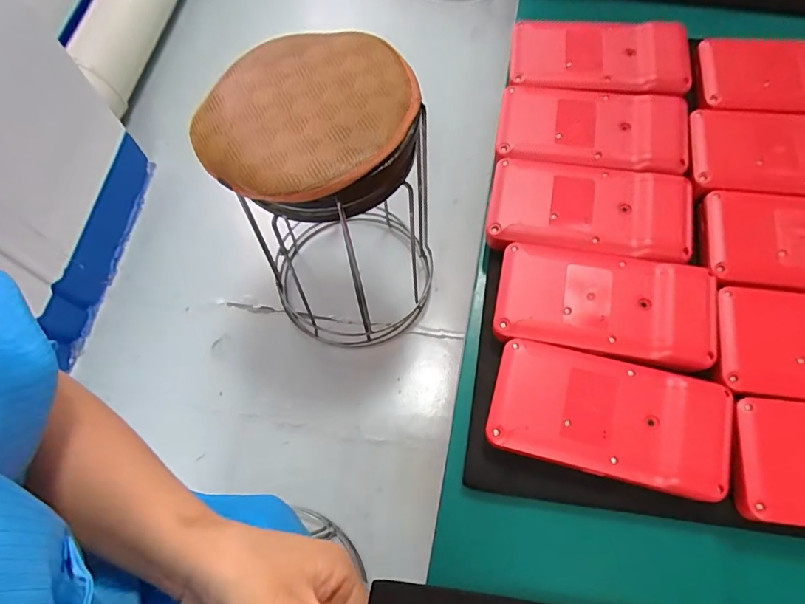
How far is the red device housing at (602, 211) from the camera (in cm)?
29.0
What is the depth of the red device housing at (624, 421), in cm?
25.2
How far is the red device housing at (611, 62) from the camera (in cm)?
33.2
